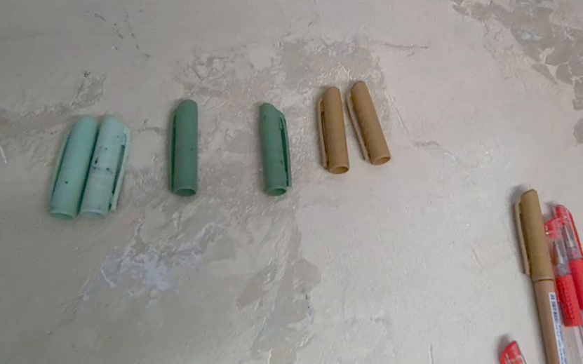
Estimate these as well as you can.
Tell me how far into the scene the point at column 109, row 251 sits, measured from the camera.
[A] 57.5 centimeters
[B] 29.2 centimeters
B
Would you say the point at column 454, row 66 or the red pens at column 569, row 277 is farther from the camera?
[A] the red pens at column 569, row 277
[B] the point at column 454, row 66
B
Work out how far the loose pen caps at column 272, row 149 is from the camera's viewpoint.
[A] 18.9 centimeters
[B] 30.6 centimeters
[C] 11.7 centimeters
B
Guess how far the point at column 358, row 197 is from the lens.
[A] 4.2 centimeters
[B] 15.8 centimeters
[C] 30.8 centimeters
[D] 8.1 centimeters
C
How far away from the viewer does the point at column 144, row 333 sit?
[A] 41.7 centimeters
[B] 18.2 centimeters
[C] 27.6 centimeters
C
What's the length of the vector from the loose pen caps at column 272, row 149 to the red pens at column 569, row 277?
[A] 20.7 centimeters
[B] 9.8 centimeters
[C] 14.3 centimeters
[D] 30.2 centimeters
A
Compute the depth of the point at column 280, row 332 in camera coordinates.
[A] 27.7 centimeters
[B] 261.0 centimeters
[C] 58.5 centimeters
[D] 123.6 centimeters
A
